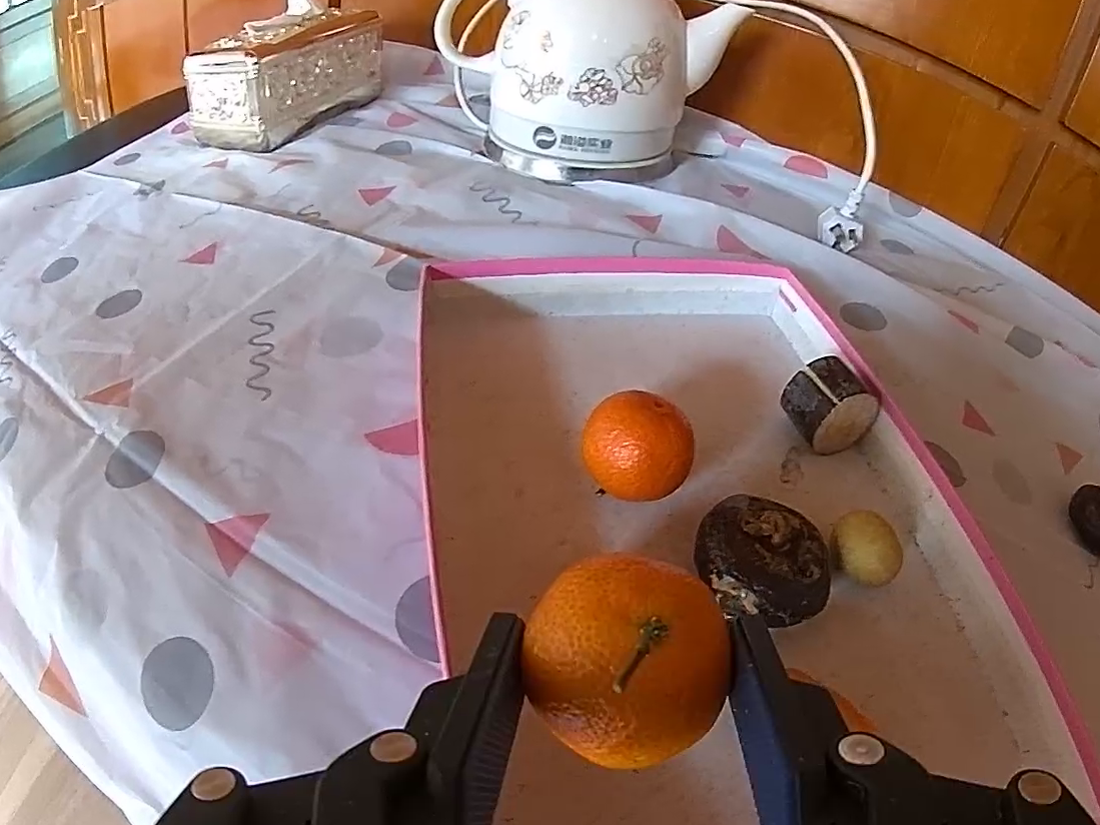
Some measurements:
Which side of the dark knobbly brown fruit near x=760, y=555 would you tap to send it away from the middle of the picture, left or right?
left

If arms enter from the left and right edges of the photo and the nearer arm always does the grasp, should the right arm take the dark knobbly brown fruit near x=760, y=555?
yes

